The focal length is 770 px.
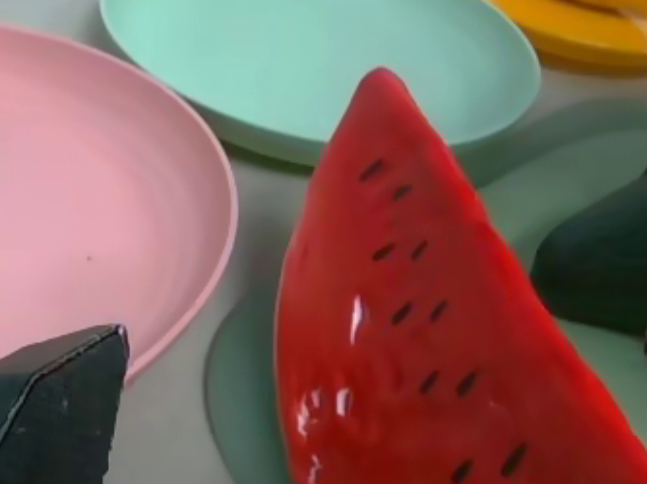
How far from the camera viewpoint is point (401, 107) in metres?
0.18

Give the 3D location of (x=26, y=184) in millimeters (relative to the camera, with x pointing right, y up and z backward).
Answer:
(-96, 18, -247)

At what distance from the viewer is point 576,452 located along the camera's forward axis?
0.391 feet

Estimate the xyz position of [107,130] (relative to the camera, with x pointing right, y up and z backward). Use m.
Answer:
(-0.076, 0.039, -0.270)

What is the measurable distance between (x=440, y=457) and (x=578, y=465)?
3.0cm

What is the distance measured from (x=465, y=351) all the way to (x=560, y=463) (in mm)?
30

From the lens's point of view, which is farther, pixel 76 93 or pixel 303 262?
pixel 76 93

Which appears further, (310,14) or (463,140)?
(310,14)

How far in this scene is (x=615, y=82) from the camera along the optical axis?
389 millimetres

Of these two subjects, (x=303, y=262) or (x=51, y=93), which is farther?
(x=51, y=93)

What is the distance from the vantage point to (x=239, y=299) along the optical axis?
0.23m

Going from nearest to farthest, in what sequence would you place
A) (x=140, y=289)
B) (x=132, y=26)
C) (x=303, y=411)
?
(x=303, y=411) → (x=140, y=289) → (x=132, y=26)

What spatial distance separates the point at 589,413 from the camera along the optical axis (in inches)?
4.72

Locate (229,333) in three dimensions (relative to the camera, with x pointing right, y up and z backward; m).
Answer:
(-0.027, -0.026, -0.217)

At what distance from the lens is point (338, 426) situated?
166mm

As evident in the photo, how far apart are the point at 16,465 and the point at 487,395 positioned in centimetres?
9.0

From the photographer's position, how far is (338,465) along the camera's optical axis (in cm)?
16.3

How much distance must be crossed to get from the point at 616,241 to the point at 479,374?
113mm

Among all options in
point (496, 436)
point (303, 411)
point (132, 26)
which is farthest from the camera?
point (132, 26)

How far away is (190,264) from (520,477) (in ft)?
0.42

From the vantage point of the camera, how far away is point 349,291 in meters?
0.17

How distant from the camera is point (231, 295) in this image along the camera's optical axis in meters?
0.23

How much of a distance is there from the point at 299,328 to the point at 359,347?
0.02 m
